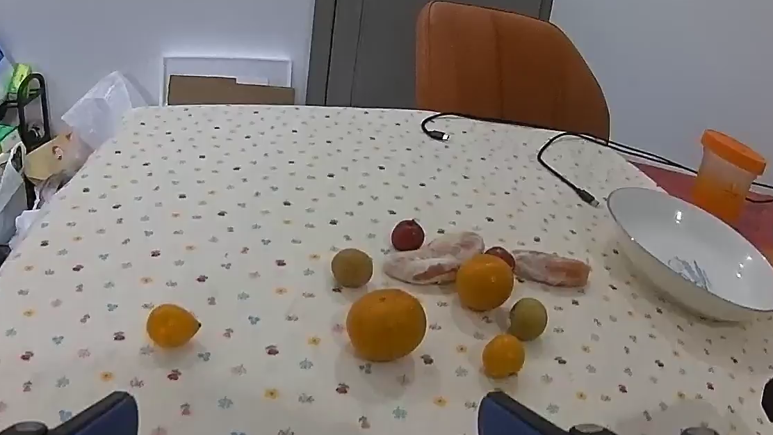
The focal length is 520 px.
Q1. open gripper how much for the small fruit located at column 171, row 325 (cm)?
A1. 2.6 cm wide.

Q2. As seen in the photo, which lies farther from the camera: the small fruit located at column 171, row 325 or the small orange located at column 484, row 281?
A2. It would be the small orange.

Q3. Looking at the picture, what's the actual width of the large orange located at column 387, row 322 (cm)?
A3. It measures about 4.3 cm.

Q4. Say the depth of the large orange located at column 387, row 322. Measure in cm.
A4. The large orange located at column 387, row 322 sits about 27.1 cm away.

